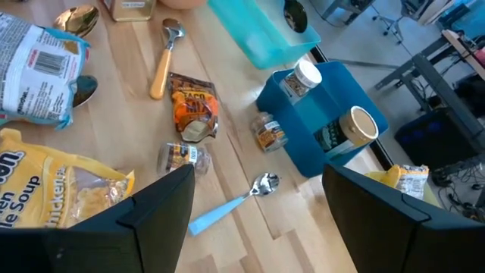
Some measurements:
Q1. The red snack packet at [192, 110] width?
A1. About 6.7 cm.

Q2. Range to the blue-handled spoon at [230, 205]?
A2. The camera is 31.7 cm from the blue-handled spoon at [230, 205].

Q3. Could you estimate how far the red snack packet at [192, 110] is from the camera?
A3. The red snack packet at [192, 110] sits about 34.2 cm away.

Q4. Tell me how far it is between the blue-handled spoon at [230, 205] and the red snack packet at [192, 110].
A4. ~13.7 cm

